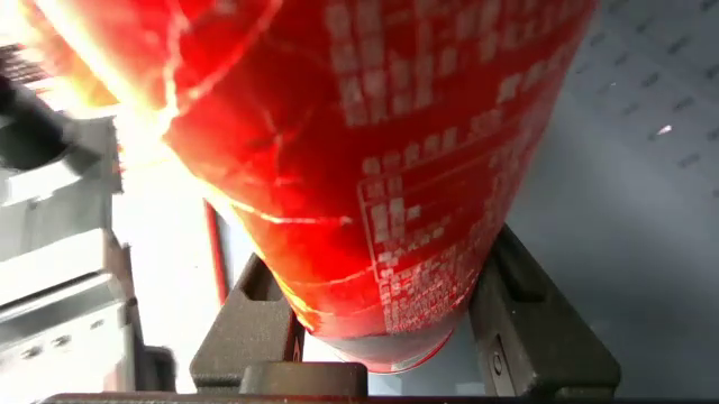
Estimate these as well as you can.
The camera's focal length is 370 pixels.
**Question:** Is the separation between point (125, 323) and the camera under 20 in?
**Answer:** Yes.

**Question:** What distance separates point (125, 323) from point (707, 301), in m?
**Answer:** 0.429 m.

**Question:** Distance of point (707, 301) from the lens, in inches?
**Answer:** 8.2 in.

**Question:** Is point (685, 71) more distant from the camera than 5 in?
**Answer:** Yes.

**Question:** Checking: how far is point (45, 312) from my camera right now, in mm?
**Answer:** 334 mm.

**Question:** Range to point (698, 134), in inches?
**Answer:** 8.5 in.

